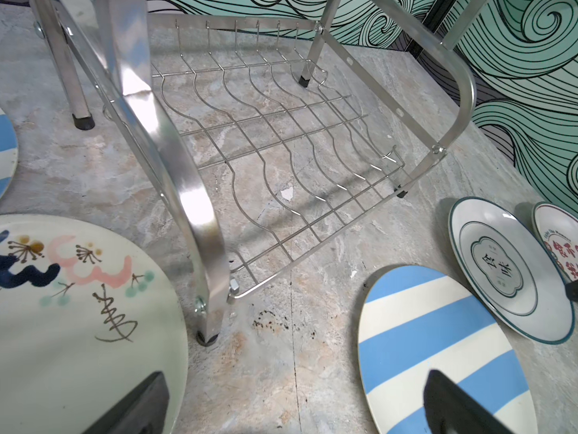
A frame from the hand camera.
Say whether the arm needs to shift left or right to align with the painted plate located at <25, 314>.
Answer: Left.
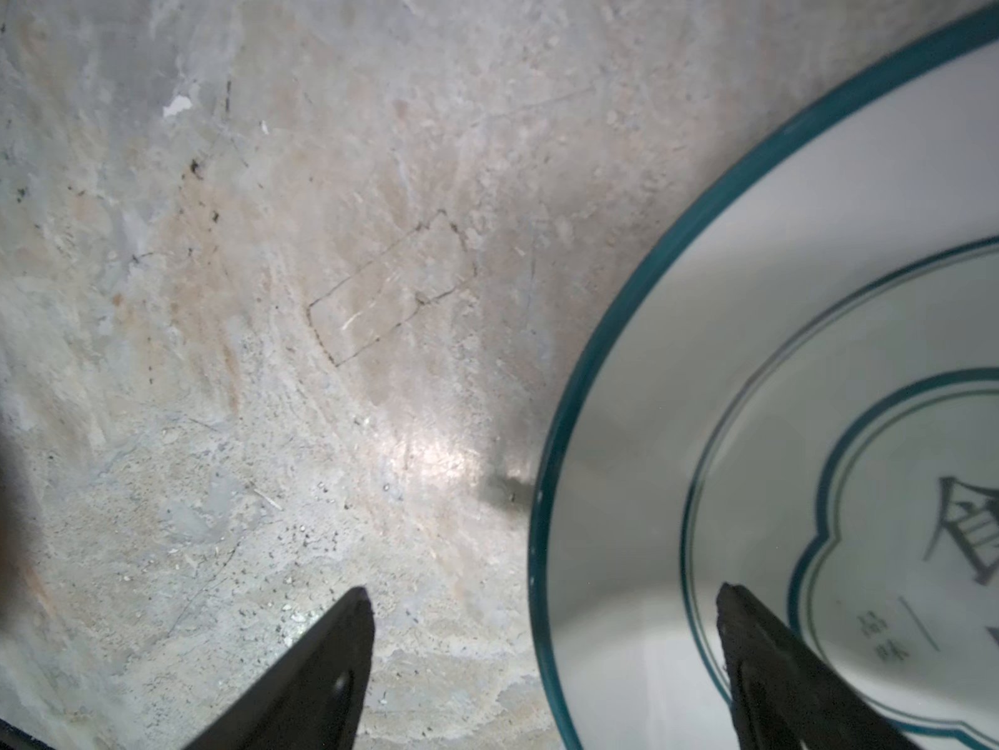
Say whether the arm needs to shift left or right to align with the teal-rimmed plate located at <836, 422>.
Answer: Right.
